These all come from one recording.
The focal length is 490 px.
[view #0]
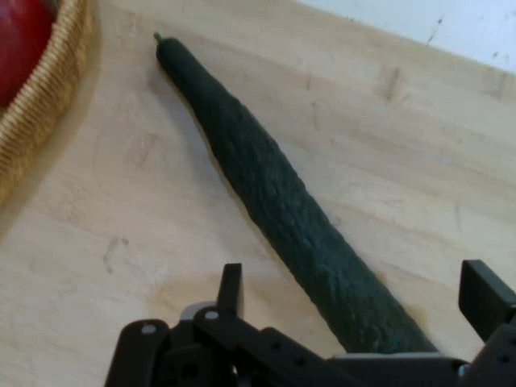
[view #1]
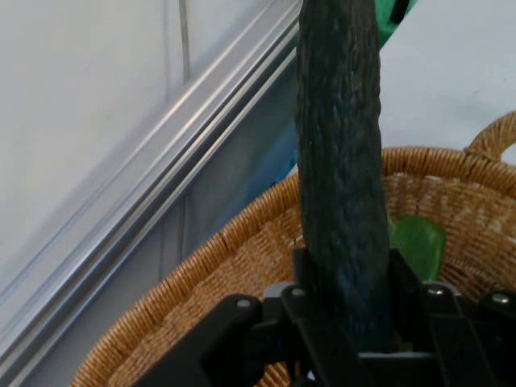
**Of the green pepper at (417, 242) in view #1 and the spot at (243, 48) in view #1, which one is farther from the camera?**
The spot at (243, 48) in view #1.

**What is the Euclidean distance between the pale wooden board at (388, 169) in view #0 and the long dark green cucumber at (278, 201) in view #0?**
Roughly 8.1 cm.

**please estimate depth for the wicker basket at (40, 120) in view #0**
Roughly 26.7 cm.

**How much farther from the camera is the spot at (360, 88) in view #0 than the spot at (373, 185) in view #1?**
16.1 cm.

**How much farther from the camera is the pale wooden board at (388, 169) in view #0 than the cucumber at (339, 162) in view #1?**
15.1 cm.

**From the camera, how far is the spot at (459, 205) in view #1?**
Roughly 33.4 cm.

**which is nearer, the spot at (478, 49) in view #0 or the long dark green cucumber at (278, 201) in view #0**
The long dark green cucumber at (278, 201) in view #0.

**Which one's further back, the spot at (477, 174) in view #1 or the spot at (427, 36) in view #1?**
The spot at (427, 36) in view #1.

